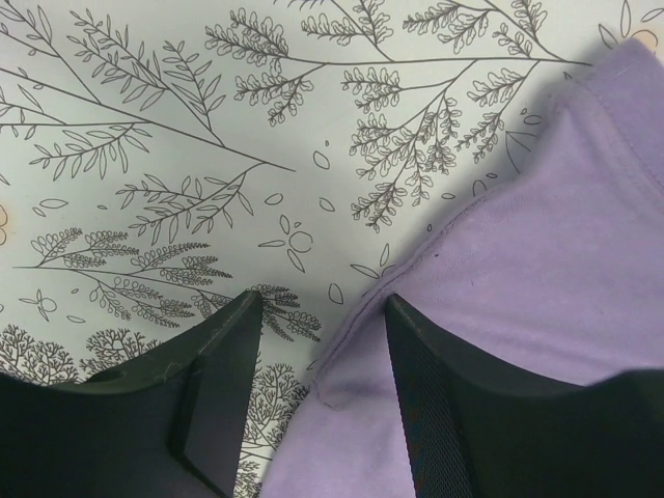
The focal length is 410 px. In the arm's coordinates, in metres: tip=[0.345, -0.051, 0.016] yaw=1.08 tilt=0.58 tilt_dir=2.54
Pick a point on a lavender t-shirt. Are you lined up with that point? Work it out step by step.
Lavender t-shirt: at (545, 275)
Going straight down, the gripper lands at: (319, 298)
Gap right in the picture ≈ 0.083 m
Gap up in the picture ≈ 0.009 m
Picture right, in the arm's axes = (cos(yaw), sin(yaw)) = (cos(1.08), sin(1.08)) = (0.471, 0.882)
Picture up, in the arm's axes = (-sin(yaw), cos(yaw)) = (-0.882, 0.471)
Move = gap right · picture right + gap up · picture up = 0.083 · (0.471, 0.882) + 0.009 · (-0.882, 0.471) = (0.031, 0.077) m
Target = tip + move = (0.345, -0.051) + (0.031, 0.077) = (0.376, 0.026) m
Length of the move = √(0.031² + 0.077²) = 0.083 m
Lined up (within 0.02 m)? 0.083 ≥ 0.02, so no
